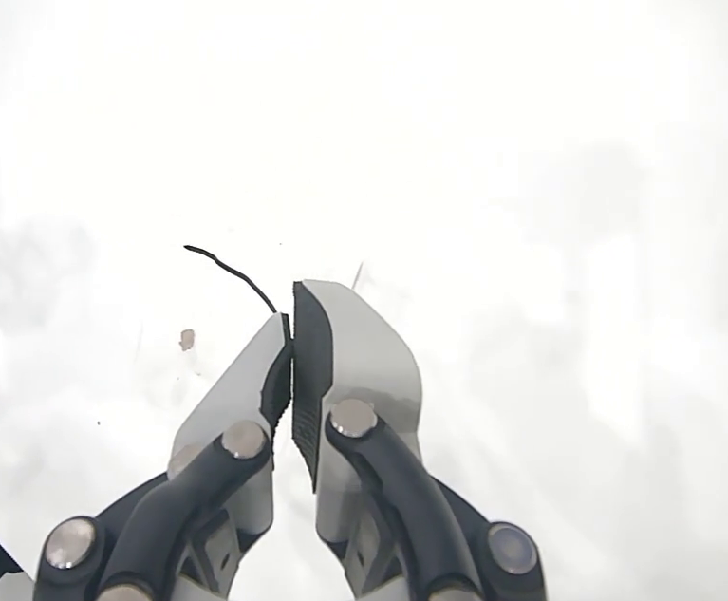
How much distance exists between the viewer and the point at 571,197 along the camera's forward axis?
0.617 feet

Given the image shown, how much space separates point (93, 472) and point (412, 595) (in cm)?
29.9

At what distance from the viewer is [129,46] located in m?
0.26

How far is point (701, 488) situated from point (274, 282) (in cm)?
19.6

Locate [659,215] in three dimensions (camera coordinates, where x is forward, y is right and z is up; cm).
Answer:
(17.9, 11.0, 3.2)

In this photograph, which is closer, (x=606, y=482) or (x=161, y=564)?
(x=161, y=564)

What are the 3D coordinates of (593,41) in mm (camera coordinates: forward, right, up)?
(181, 91, 102)

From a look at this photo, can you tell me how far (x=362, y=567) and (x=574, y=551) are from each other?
149 millimetres

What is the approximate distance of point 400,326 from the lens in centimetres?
21.4

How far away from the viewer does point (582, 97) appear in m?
0.18

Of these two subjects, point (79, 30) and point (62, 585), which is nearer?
point (62, 585)

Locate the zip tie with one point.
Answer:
[233,271]

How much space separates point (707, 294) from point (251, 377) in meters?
0.17

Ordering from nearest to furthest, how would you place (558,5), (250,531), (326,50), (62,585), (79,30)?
1. (62,585)
2. (250,531)
3. (558,5)
4. (326,50)
5. (79,30)

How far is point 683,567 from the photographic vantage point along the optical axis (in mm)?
183

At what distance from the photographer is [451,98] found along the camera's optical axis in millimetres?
201

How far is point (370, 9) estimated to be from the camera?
0.21 metres

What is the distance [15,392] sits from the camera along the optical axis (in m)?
0.31
